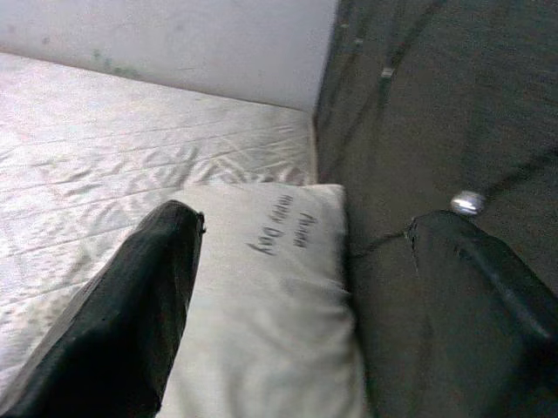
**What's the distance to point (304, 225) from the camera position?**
Estimated at 20.4 in.

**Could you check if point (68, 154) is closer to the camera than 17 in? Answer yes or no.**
No

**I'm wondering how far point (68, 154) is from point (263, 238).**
Approximately 25.1 in.

